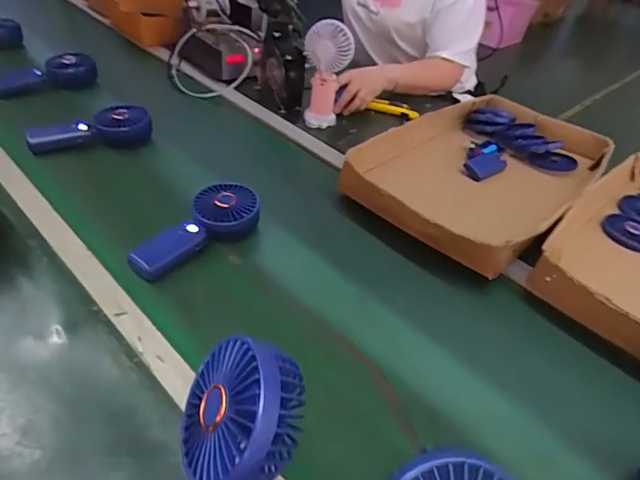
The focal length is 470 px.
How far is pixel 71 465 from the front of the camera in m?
0.393

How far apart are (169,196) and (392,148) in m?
0.390

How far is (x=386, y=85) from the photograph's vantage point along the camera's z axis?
98.5 centimetres

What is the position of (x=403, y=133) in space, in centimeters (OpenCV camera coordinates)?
(15.7, -20.0, 86.5)

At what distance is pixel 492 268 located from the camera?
0.589 m

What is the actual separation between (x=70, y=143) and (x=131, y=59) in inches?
15.60

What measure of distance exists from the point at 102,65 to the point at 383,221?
74.3 cm

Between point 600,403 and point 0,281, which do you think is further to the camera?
point 600,403

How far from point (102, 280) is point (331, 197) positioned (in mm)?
391

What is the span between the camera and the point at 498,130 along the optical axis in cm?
93.9

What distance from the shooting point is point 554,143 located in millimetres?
852

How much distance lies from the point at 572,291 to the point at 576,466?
0.698 feet

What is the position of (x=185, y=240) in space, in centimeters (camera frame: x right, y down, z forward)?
(-16.6, 0.0, 58.2)

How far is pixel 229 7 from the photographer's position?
988 mm

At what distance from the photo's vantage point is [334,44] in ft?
2.641

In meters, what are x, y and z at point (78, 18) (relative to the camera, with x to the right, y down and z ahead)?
(-0.582, -0.537, 1.134)

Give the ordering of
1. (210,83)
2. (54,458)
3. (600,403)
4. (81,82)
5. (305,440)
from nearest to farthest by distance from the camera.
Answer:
(54,458) → (305,440) → (600,403) → (81,82) → (210,83)

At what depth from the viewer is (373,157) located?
776 mm

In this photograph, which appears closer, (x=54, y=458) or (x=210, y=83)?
(x=54, y=458)

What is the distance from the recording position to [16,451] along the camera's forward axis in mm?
394

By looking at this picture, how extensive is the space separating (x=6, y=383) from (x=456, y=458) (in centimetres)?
39.3

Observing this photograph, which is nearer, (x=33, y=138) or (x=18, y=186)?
(x=18, y=186)

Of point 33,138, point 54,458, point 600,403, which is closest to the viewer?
point 54,458
